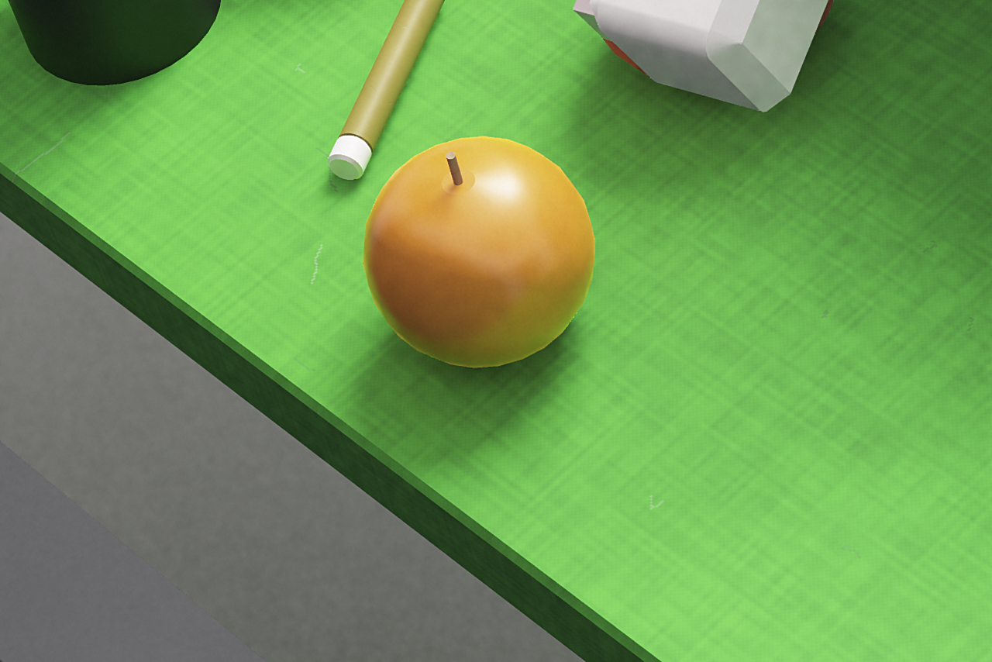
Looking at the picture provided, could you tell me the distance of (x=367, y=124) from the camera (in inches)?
38.39

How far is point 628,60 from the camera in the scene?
0.95m

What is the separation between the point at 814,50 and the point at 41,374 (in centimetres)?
122.8

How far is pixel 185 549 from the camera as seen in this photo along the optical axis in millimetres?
2036

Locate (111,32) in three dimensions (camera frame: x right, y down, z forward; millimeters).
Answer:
(-110, -85, 1001)

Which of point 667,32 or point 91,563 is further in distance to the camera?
point 667,32

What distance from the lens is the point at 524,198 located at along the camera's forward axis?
89.0 centimetres

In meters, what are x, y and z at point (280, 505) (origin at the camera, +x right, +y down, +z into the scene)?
(-0.125, 0.101, 2.043)

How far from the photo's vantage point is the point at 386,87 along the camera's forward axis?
3.225ft

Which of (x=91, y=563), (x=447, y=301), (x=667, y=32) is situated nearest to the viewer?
(x=91, y=563)

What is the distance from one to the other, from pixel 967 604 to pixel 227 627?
1180 millimetres

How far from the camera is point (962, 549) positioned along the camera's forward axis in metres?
0.86

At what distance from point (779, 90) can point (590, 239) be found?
293mm

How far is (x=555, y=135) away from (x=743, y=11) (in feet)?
1.24

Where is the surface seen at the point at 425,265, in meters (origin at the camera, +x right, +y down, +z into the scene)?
(-0.018, -0.017, 0.887)

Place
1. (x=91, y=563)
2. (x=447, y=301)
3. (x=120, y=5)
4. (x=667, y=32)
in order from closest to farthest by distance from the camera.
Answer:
(x=91, y=563), (x=667, y=32), (x=447, y=301), (x=120, y=5)

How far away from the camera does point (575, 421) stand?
0.91 meters

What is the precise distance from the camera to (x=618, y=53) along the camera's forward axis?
956 millimetres

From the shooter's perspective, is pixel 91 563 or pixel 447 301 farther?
pixel 447 301

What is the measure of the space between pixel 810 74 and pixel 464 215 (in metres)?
0.13

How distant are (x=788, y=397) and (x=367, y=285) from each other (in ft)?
0.41

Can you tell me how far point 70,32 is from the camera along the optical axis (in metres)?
1.00

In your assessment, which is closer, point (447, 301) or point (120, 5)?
point (447, 301)
